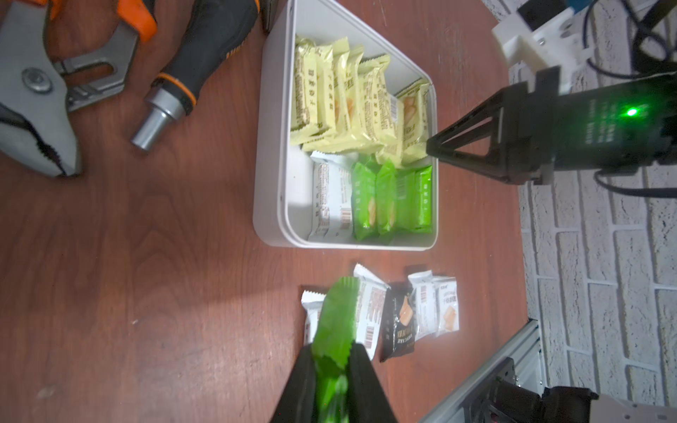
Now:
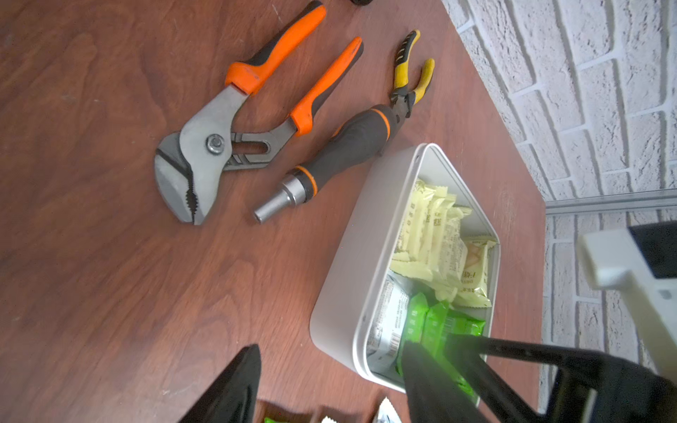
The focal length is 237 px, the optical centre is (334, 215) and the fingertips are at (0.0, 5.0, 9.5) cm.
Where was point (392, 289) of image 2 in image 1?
[328, 170]
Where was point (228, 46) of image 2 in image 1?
out of view
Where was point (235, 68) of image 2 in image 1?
out of view
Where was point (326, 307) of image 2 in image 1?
[260, 207]
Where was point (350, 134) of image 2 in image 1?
[203, 11]
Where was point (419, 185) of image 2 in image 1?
[309, 45]
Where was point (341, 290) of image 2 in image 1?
[264, 185]
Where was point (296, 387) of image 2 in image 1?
[264, 282]
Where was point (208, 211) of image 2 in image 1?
[76, 157]
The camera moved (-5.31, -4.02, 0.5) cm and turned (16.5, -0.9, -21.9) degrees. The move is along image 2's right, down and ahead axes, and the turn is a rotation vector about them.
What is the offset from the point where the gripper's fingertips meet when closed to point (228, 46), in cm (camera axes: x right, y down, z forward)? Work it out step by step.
In image 1: out of view, so can't triangulate
Depth by eye ≈ 16.2 cm
Right of the camera ≈ -7.3 cm
Down from the camera ≈ -10.8 cm
Offset = (right, down, depth) - fingertips = (-7.3, -10.8, 16.2) - (0.0, 5.0, 9.5) = (-7.3, -15.8, 6.7) cm
If I closed now, would that point be between the fingertips? no
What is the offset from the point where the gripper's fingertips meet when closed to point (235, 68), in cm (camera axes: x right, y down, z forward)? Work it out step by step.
In image 1: out of view, so can't triangulate
Depth by eye ≈ 14.7 cm
Right of the camera ≈ -6.1 cm
Down from the camera ≈ -8.6 cm
Offset = (right, down, depth) - fingertips = (-6.1, -8.6, 14.7) - (0.0, 5.0, 9.5) = (-6.1, -13.6, 5.2) cm
If I closed now, would that point be between the fingertips? no
